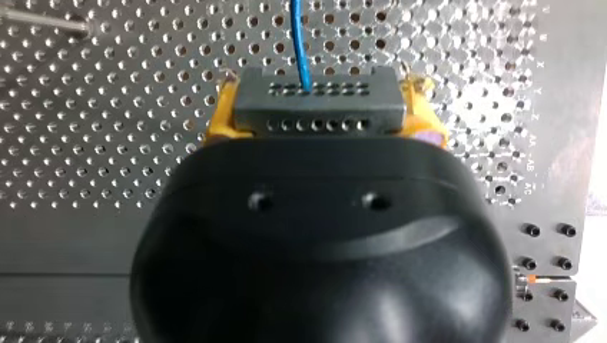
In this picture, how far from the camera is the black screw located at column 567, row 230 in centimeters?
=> I'd say 35.9 cm.
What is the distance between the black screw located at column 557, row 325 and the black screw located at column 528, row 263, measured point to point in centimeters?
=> They're about 6.7 cm apart.
